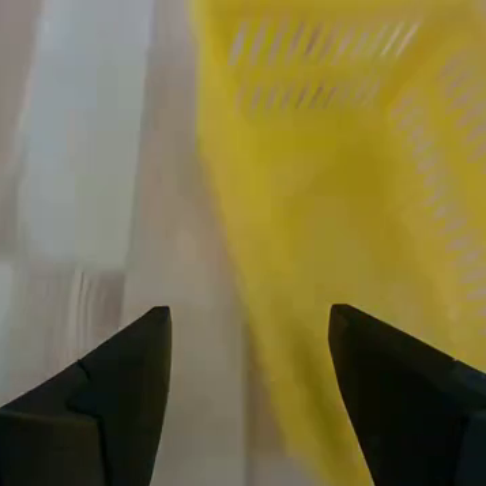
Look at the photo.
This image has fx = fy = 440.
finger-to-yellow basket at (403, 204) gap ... 115 millimeters
